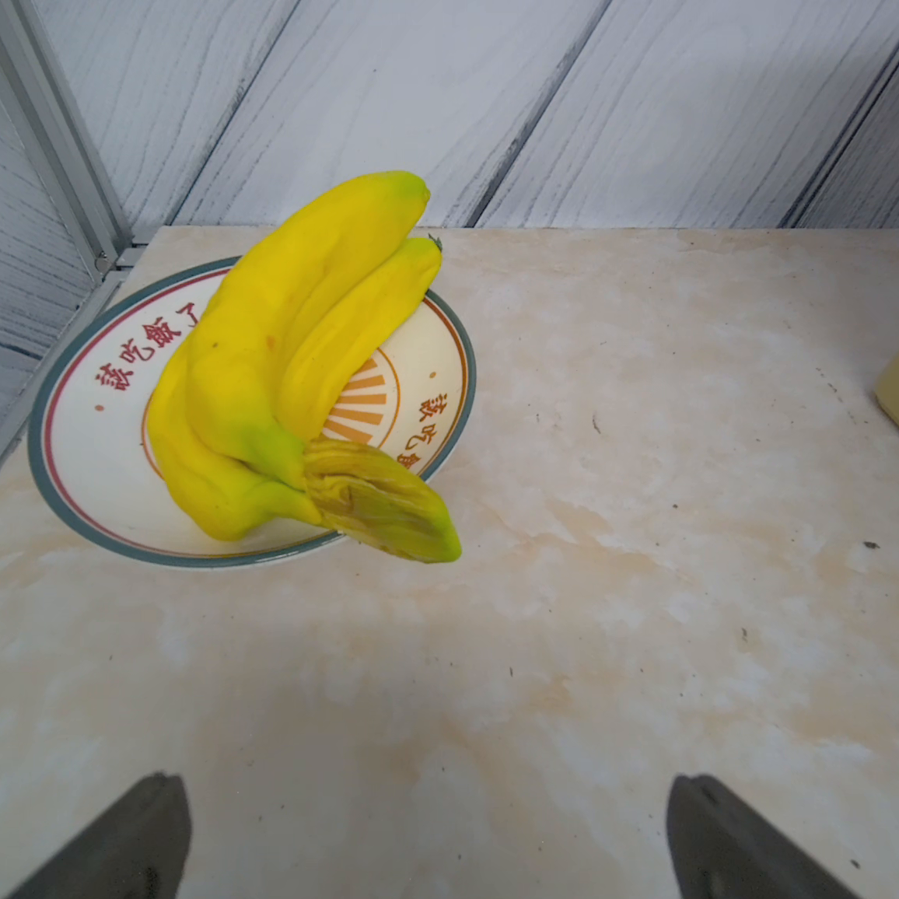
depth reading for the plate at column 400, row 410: 24.7cm
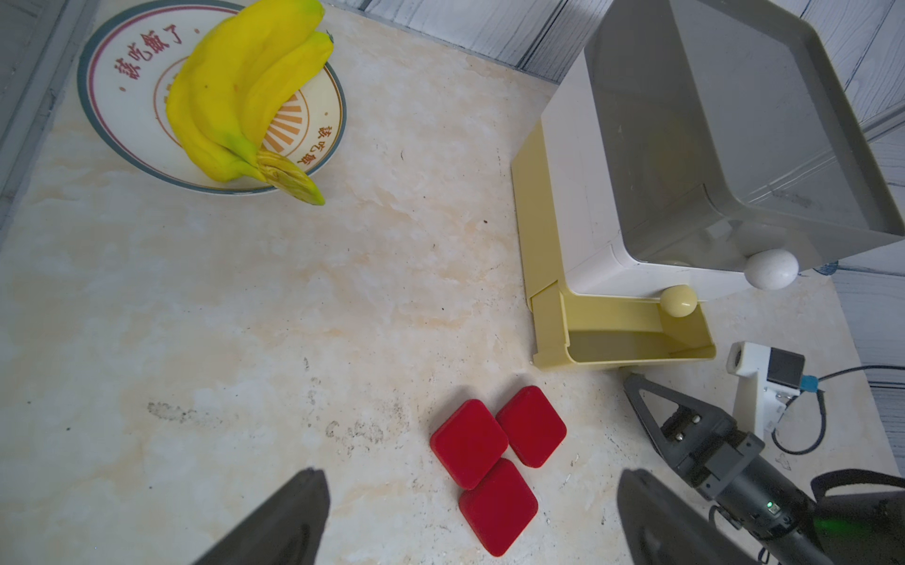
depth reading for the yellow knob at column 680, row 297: 28.2cm
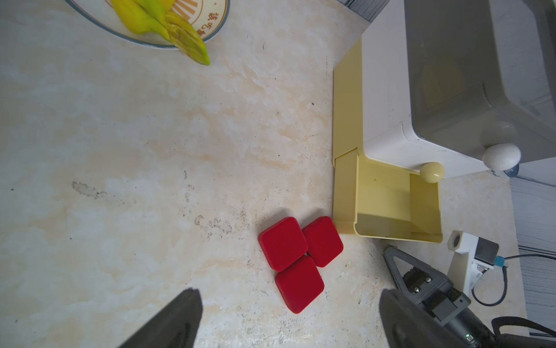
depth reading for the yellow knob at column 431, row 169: 27.0cm
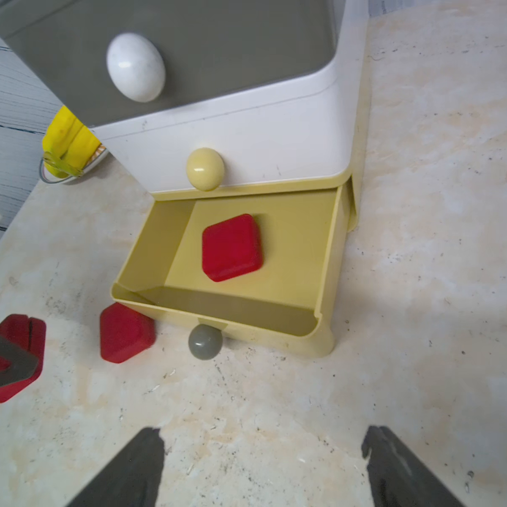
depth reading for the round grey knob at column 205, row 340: 22.7cm
